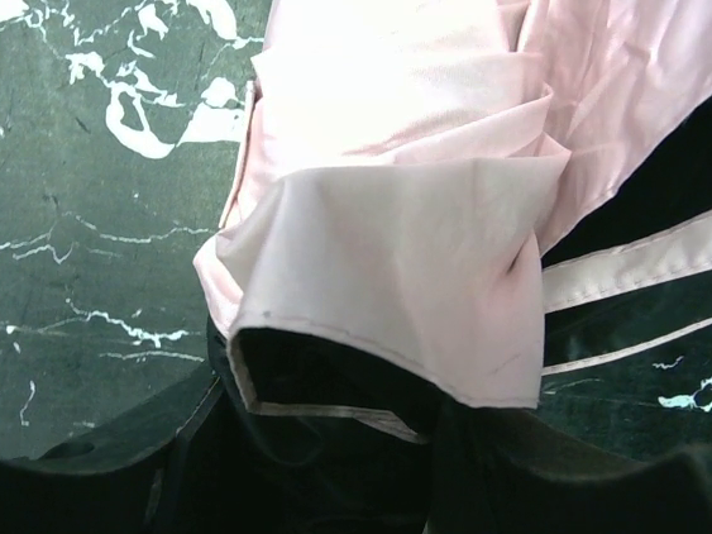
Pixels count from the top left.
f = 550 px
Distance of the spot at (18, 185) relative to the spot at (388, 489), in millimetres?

126 millimetres

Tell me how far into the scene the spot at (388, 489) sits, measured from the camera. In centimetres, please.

10.3 centimetres

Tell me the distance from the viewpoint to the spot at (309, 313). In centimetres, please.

7.9 centimetres

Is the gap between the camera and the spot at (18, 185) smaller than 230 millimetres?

Yes

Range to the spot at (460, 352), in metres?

0.089 metres

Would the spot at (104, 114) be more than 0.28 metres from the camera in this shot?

No

